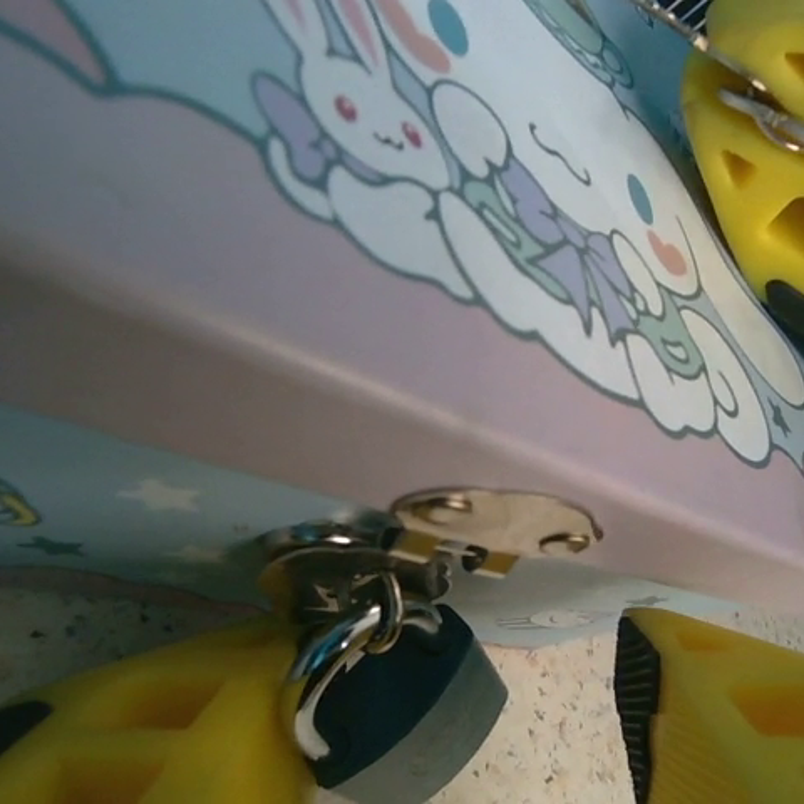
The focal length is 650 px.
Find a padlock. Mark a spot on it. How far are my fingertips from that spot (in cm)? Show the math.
Where the fingertips would meet: pixel (474, 640), depth ~ 9.3 cm
Padlock: pixel (389, 729), depth ~ 7.5 cm
Forward = object depth - fingertip depth = 7.5 - 9.3 = -1.8 cm
Right of the fingertips ~ -1.0 cm
Down from the fingertips ~ 0.4 cm
Straight-line distance = sqrt(forward**2 + right**2 + down**2) = sqrt((-1.8)**2 + (-1.0)**2 + 0.4**2) = 2.1 cm
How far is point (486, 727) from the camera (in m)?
0.086
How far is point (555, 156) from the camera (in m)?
0.072
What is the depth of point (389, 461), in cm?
5.1
